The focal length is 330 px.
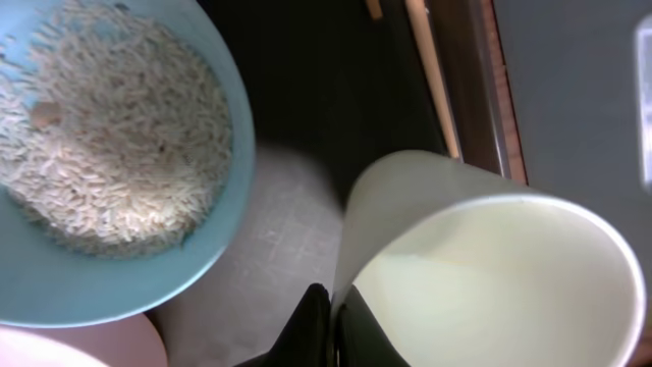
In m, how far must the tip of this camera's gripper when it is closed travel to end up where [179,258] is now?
0.060

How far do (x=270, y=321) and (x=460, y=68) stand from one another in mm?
153

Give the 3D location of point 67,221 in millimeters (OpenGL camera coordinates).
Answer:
(-103, -15, -129)

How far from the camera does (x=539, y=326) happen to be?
0.321ft

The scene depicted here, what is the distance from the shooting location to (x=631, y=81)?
0.105m

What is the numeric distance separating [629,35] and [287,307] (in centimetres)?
17.3

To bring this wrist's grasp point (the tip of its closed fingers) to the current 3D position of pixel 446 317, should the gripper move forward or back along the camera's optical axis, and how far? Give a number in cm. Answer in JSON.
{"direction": "forward", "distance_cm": 2.3}

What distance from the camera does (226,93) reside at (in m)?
0.128

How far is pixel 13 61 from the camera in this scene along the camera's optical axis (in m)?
0.121

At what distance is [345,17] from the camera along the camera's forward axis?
134 mm

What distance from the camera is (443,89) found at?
0.480 feet

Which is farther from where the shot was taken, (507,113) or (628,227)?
(507,113)

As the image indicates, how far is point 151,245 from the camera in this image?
0.131 metres

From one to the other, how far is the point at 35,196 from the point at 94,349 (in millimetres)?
64

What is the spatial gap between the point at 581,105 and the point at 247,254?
0.505ft

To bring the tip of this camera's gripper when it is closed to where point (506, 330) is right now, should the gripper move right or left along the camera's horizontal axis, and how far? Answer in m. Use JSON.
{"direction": "right", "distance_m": 0.058}

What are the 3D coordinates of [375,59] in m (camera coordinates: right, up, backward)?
(0.020, 0.053, -0.141)

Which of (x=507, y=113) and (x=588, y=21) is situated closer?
(x=588, y=21)

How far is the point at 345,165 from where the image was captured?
15.3 centimetres

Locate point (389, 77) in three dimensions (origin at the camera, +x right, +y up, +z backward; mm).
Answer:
(27, 46, -144)

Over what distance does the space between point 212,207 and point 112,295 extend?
46 mm

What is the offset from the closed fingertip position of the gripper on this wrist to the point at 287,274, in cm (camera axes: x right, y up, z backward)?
(-2.0, -1.2, -7.1)

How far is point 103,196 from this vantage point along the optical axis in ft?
0.420

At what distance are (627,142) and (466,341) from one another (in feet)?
0.293

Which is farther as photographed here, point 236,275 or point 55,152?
point 236,275
